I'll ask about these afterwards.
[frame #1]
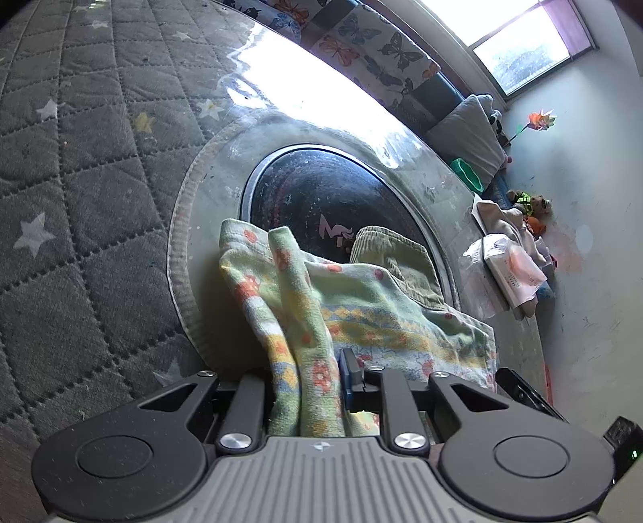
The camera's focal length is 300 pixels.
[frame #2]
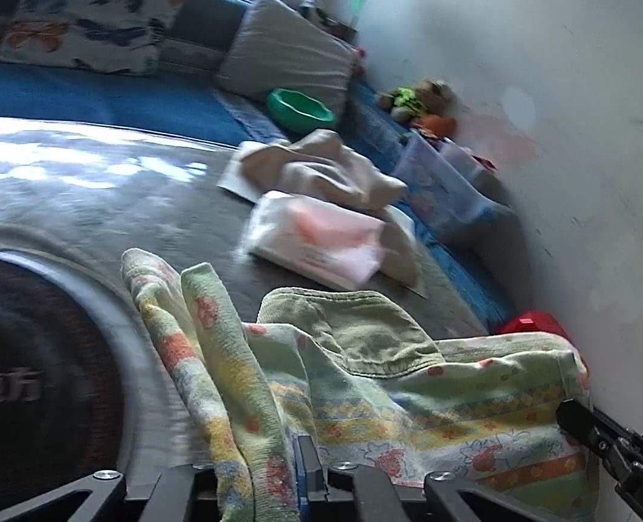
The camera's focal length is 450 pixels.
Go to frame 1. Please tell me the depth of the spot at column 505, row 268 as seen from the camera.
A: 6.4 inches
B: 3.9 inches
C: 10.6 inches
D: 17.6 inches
D
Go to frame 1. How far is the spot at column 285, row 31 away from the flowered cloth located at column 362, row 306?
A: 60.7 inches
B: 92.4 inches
A
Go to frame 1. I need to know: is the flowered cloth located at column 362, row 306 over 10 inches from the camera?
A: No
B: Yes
A
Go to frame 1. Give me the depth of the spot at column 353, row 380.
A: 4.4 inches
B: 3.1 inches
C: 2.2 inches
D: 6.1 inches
A
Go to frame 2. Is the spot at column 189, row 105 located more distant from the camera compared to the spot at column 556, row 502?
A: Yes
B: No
A
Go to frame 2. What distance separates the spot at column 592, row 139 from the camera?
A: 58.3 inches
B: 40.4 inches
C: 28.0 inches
A
